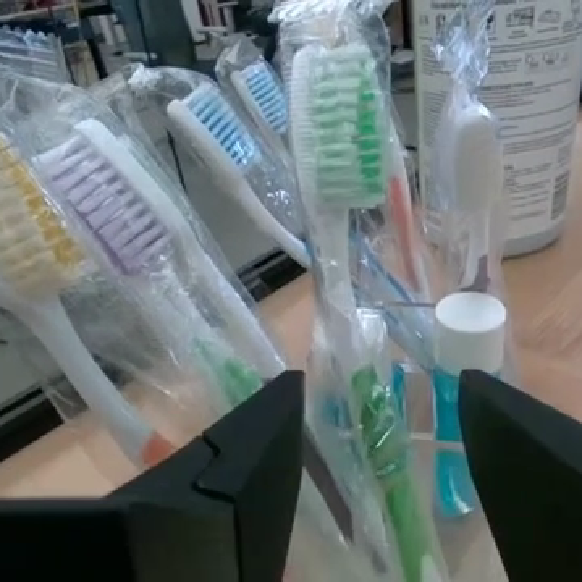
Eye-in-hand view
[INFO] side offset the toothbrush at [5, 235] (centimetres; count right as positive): -6.3
